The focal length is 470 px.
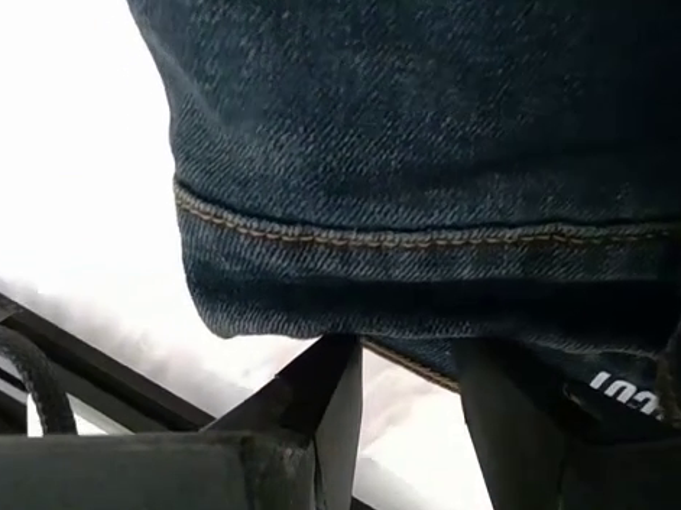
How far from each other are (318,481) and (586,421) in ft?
0.117

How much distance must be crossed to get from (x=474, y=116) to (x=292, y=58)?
29 mm

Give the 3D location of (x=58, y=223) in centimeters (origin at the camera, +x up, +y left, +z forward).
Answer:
(1.0, 8.7, 14.8)

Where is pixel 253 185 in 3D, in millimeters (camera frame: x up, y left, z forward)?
(12, 15, 82)

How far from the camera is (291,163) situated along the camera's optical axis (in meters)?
0.078

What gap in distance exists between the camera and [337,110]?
74 mm

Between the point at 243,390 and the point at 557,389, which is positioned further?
the point at 243,390

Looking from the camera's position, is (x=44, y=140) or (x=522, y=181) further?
(x=44, y=140)

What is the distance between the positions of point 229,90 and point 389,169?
2.9 centimetres

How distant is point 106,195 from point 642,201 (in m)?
0.132

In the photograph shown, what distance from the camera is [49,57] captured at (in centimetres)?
12.2

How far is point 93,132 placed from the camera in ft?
0.420

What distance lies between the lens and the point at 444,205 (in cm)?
7.8

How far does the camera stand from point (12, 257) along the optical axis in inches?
6.45

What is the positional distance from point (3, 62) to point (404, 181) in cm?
11.9

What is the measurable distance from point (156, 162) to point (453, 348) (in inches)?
3.49

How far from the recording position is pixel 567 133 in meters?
0.072

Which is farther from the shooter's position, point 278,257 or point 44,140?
point 44,140

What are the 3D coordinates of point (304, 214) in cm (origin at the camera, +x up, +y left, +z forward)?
(0.7, 0.6, 8.1)

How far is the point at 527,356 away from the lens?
0.081 m

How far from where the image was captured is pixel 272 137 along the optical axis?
0.077m
